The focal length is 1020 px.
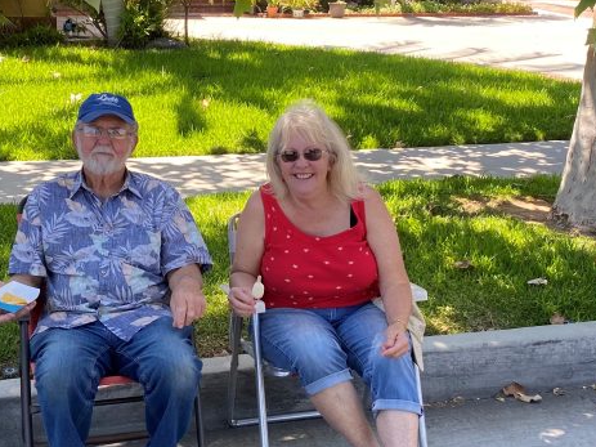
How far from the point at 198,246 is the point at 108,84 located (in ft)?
19.6

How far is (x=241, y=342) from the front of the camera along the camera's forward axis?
4048 mm

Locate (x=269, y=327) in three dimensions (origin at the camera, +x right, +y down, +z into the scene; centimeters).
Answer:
(-11, 38, 376)

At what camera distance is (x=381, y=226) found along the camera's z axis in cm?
380

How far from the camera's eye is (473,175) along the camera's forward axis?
287 inches

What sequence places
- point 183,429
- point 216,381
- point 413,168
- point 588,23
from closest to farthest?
1. point 183,429
2. point 216,381
3. point 413,168
4. point 588,23

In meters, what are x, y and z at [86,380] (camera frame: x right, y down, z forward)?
(-0.70, 0.52, 3.35)

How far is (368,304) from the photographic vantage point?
387cm

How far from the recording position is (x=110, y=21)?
1151 cm

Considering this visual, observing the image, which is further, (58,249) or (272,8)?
(272,8)

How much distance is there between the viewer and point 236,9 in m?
4.93

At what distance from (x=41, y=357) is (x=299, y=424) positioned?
4.31 feet

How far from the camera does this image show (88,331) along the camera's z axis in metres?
3.53

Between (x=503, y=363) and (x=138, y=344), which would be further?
(x=503, y=363)

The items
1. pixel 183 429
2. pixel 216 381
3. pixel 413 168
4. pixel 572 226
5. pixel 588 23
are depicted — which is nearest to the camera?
pixel 183 429

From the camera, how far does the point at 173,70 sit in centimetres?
1022

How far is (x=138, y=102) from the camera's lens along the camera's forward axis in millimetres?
8827

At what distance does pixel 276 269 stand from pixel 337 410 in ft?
1.95

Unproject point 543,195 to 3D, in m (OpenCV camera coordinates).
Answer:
(1.62, -0.19, 6.91)

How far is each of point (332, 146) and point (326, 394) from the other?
90 centimetres

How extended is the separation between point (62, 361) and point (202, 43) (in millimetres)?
9607

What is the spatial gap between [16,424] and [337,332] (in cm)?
131

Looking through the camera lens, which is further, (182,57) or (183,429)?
(182,57)
